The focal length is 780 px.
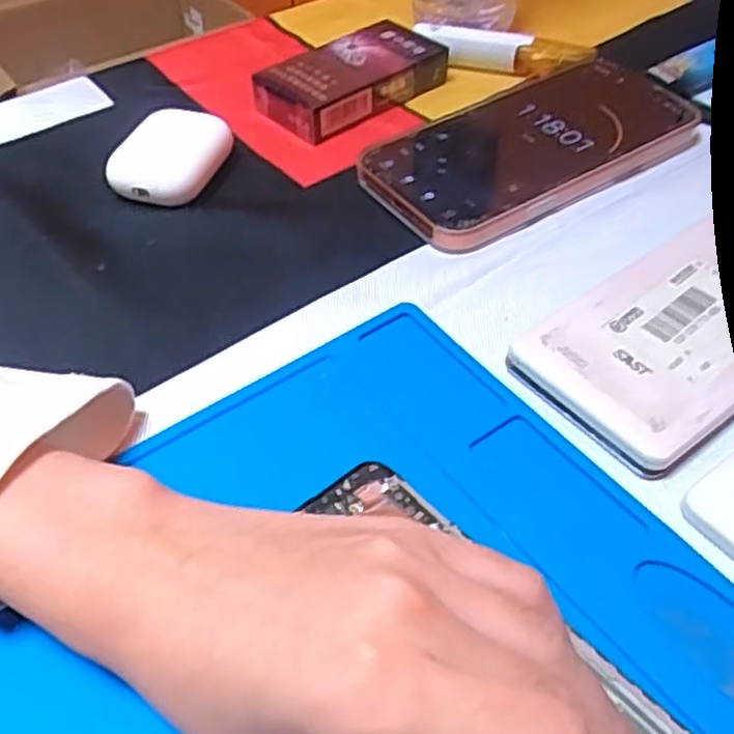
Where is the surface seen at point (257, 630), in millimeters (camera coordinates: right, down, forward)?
(-24, 58, 173)

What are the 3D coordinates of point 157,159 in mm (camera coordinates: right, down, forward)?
(-98, -97, 364)

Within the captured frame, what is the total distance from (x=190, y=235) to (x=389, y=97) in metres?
0.14

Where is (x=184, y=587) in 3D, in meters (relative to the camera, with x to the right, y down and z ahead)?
(-0.044, 0.054, 0.191)

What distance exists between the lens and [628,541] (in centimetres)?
24.6

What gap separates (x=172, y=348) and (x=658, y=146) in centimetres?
25.2

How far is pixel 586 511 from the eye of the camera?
25.3cm

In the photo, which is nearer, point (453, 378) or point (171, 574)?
point (171, 574)

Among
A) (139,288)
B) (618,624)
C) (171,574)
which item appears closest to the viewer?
(171,574)

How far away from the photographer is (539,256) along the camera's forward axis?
0.34 m

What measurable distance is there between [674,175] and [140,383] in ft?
0.88

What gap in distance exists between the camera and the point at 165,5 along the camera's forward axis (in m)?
1.04

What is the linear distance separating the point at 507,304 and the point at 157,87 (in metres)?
0.25

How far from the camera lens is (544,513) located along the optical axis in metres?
0.26

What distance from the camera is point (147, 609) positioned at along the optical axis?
190 millimetres

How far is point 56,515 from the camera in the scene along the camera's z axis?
0.21 meters

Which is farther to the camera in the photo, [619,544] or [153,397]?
[153,397]

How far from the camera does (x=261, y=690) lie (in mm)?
166

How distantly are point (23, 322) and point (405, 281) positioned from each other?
0.16m

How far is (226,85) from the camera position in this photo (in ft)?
1.47

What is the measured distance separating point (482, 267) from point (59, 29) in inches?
34.67

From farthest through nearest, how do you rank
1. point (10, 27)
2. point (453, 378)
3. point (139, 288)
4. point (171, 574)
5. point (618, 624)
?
point (10, 27)
point (139, 288)
point (453, 378)
point (618, 624)
point (171, 574)

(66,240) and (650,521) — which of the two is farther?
(66,240)
